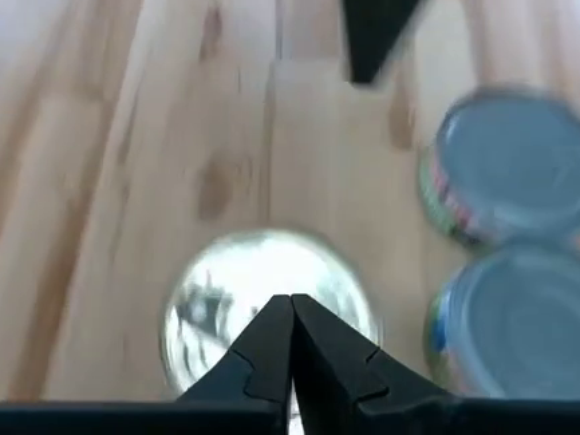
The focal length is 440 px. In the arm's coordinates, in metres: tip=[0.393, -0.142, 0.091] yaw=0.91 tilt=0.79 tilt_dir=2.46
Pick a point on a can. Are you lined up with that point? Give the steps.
Can: at (541, 332)
Spot straight below the gripper: (274, 372)
Offset right in the picture ≈ 0.104 m
Offset up in the picture ≈ 0.010 m
Picture right, in the arm's axes = (cos(yaw), sin(yaw)) = (cos(0.91), sin(0.91)) = (0.614, 0.790)
Picture up, in the arm's axes = (-sin(yaw), cos(yaw)) = (-0.790, 0.614)
Move = offset right · picture right + offset up · picture up = 0.104 · (0.614, 0.790) + 0.010 · (-0.790, 0.614) = (0.056, 0.088) m
Target = tip + move = (0.393, -0.142) + (0.056, 0.088) = (0.449, -0.054) m
Length of the move = √(0.056² + 0.088²) = 0.104 m
Lined up (within 0.02 m)? 0.104 ≥ 0.02, so no
